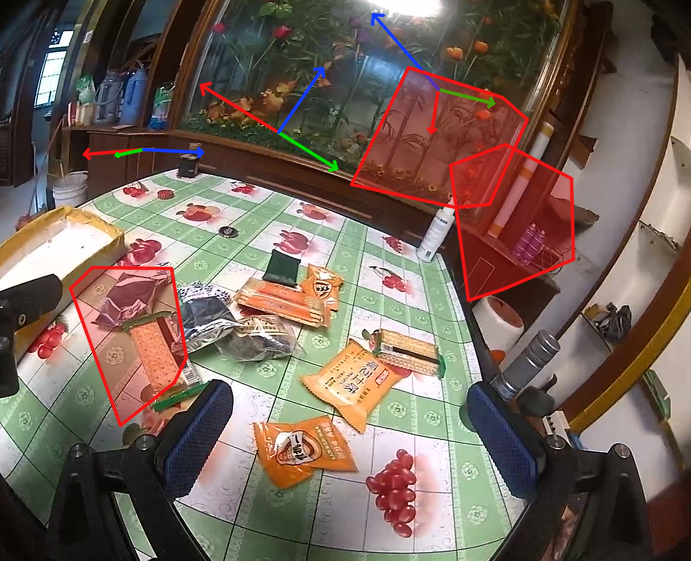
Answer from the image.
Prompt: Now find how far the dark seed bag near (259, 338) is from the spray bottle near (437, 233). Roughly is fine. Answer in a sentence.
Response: A string stretched from the spray bottle near (437, 233) to the dark seed bag near (259, 338) would measure 514 millimeters.

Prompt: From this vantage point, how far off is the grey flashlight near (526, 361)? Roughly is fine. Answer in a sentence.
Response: In this image, the depth of the grey flashlight near (526, 361) is roughly 244 millimeters.

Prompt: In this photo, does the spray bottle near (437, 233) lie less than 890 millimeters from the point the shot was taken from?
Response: yes

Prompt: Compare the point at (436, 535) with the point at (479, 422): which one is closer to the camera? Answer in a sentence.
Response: Between the point at (436, 535) and the point at (479, 422), the one that comes first in depth is the point at (479, 422).

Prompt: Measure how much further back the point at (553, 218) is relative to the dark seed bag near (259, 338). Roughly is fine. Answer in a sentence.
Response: How much farther the point at (553, 218) is than the dark seed bag near (259, 338) from the camera: 1002 millimeters.

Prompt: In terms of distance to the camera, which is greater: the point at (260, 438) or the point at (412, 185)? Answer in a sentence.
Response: Of the point at (260, 438) and the point at (412, 185), the one sitting further away is the point at (412, 185).

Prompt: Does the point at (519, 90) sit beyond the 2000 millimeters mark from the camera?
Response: no

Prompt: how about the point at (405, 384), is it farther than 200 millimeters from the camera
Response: yes

